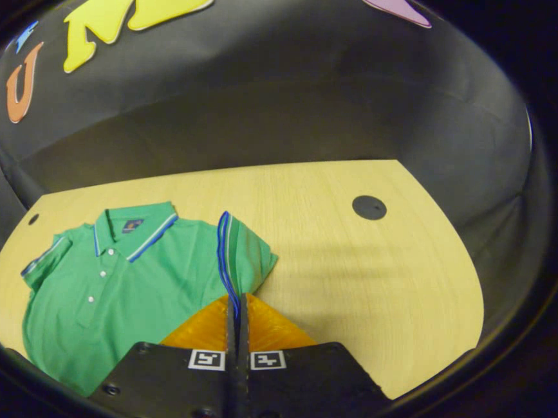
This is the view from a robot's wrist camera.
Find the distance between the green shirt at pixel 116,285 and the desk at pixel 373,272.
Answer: 31.0 centimeters
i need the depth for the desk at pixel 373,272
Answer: 20.8 centimeters
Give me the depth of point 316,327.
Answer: 16.5 centimeters
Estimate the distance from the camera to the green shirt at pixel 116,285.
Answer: 18.1 centimeters
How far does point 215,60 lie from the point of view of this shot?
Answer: 20.0 centimeters
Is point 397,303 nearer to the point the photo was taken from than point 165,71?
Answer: yes
